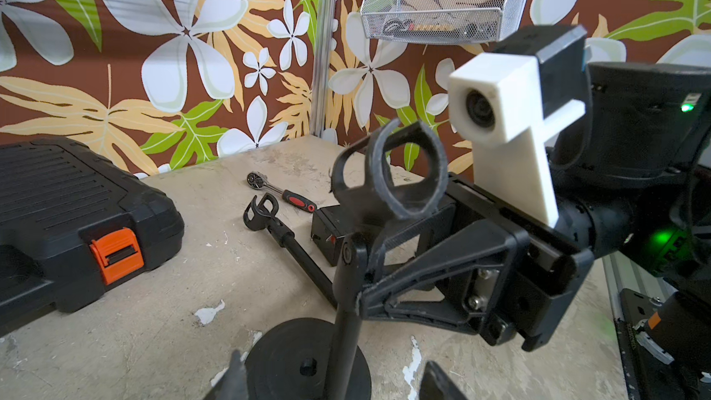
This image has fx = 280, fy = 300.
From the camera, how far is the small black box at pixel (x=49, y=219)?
The small black box at pixel (x=49, y=219) has a depth from the camera of 10.3in.

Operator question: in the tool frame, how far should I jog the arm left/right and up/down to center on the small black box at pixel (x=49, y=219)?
To center the small black box at pixel (x=49, y=219) on the tool axis, the gripper moves 10.6in left and 1.2in down.

